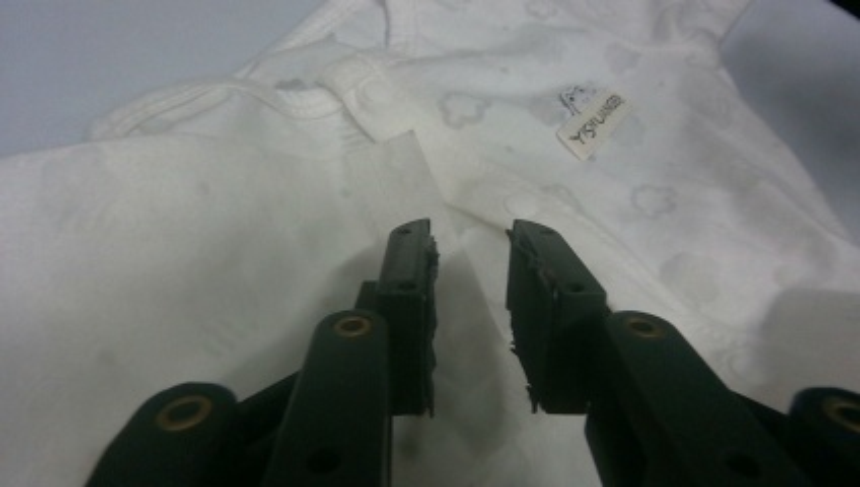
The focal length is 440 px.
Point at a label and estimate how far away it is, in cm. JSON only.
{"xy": [587, 130], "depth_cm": 15.5}
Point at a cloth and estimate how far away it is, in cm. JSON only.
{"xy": [195, 228], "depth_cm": 9.2}
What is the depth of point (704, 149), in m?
0.163
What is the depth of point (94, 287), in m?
0.084
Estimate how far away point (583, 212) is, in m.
0.135
